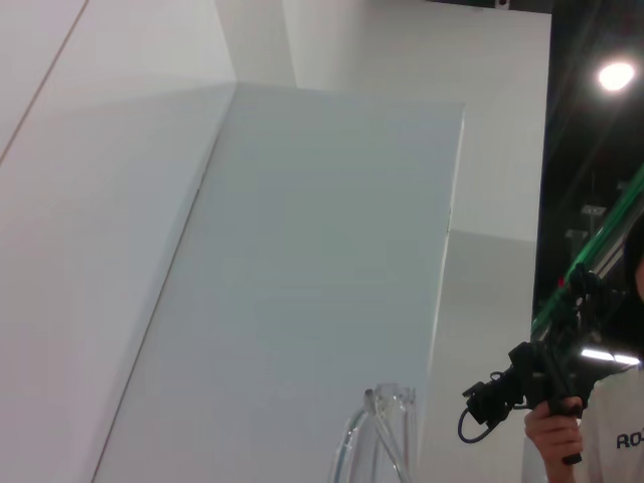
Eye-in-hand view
I want the one farther from the camera, the point at x=23, y=245 or the point at x=474, y=101.
a) the point at x=474, y=101 b) the point at x=23, y=245
a
is the point at x=383, y=315 further away than 200 centimeters from cam
a) No b) Yes
a
Depth reading at the point at x=376, y=332?
a) 194 centimeters b) 126 centimeters c) 54 centimeters d) 82 centimeters
d
What distance is the point at x=364, y=55 from the camera at?
a) 80 centimeters b) 144 centimeters c) 45 centimeters d) 259 centimeters
d
